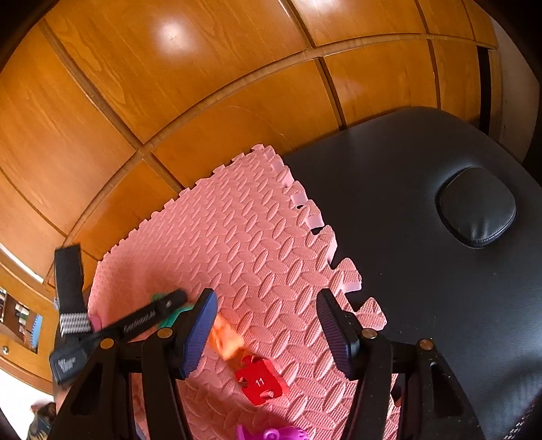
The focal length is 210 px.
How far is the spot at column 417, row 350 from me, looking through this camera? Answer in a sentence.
I'd say 2.3 in.
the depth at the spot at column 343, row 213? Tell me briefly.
Approximately 9.4 in.
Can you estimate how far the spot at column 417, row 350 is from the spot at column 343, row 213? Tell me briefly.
roughly 7.8 in
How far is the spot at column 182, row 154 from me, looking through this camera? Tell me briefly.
Around 14.6 in.
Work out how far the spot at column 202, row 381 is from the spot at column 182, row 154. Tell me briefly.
15.2 in or so.
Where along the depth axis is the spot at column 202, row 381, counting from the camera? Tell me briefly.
Roughly 6.7 in.
